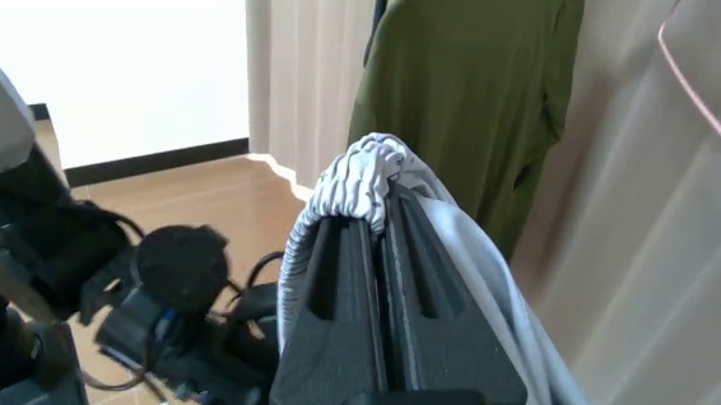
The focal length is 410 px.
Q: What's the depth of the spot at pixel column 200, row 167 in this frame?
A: Looks like 176.2 cm.
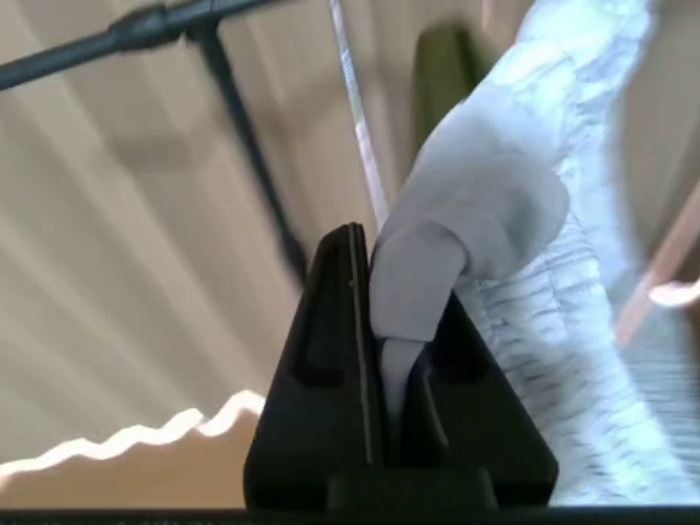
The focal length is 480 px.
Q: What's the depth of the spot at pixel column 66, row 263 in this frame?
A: Looks like 82.1 cm.
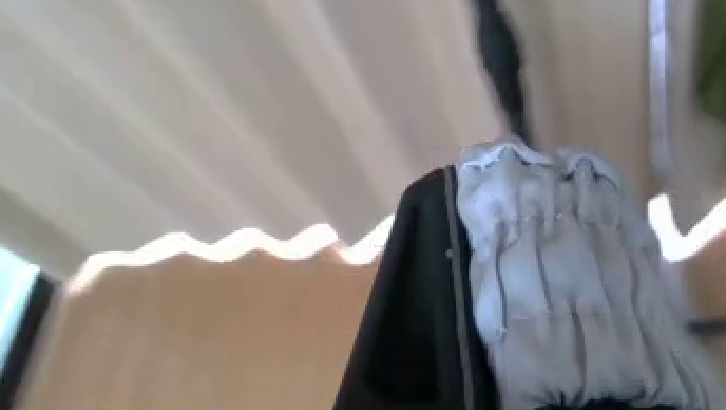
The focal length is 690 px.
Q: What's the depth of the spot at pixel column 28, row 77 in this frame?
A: Looks like 99.6 cm.
